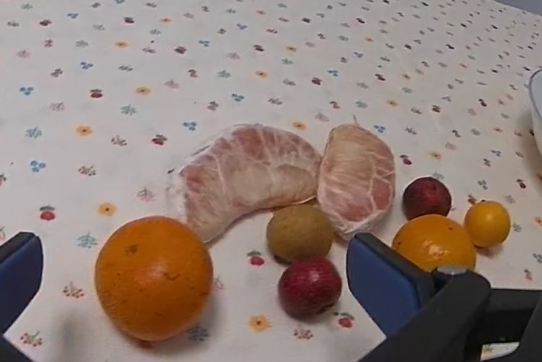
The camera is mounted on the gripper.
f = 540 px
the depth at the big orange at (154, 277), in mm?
From where the picture was taken, the big orange at (154, 277) is about 166 mm away.

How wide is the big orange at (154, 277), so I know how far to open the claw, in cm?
Edge to edge, the big orange at (154, 277) spans 4.1 cm.

